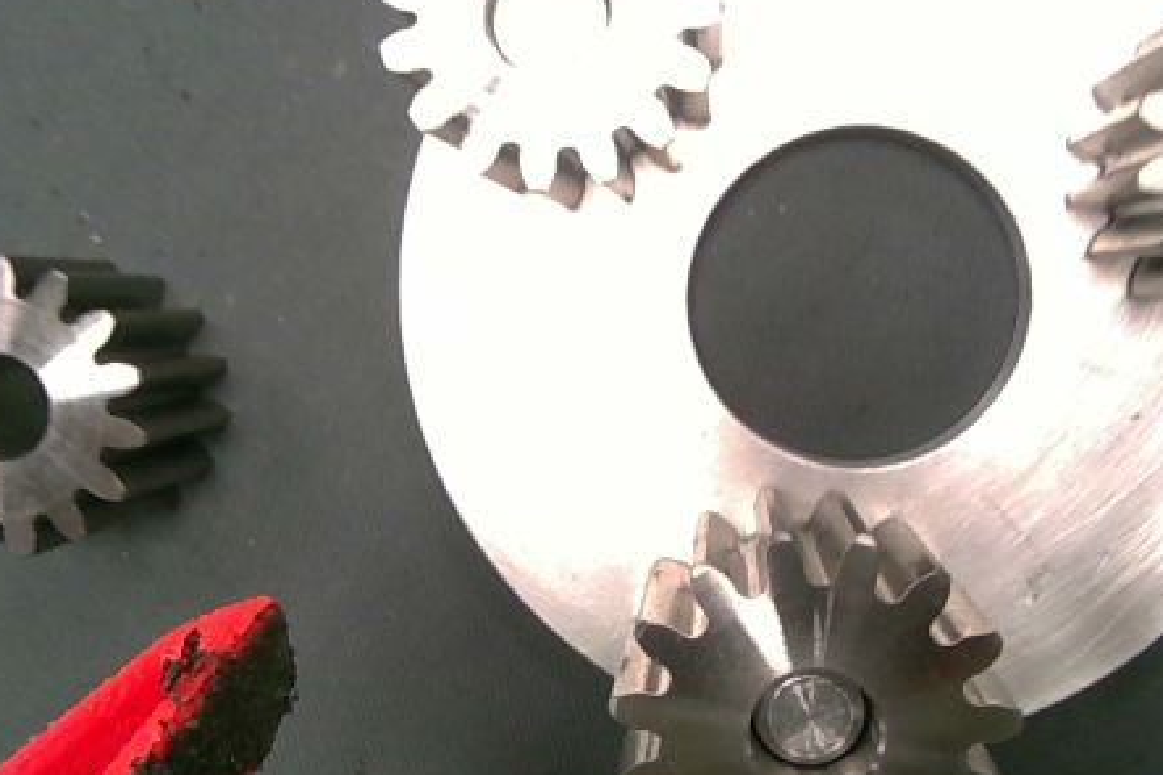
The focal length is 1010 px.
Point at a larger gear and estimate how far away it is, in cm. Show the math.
Location: (802, 697)
Edges: (629, 651), (994, 767)
Apparent span = sqrt((994 - 629)^2 + (767 - 651)^2) = 383 px
Physical span: about 4.8 cm
Distance from the camera = focal length * physical span / apparent span = 1010 * 4.8 / 383 = 12.7 cm
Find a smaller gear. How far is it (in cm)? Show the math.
Location: (38, 411)
Edges: (32, 550), (50, 262)
Apparent span = sqrt((50 - 32)^2 + (550 - 262)^2) = 289 px
Physical span: about 4.0 cm
Distance from the camera = focal length * physical span / apparent span = 1010 * 4.0 / 289 = 14.0 cm
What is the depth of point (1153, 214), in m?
0.131
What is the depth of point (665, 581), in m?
0.139
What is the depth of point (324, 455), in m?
0.159
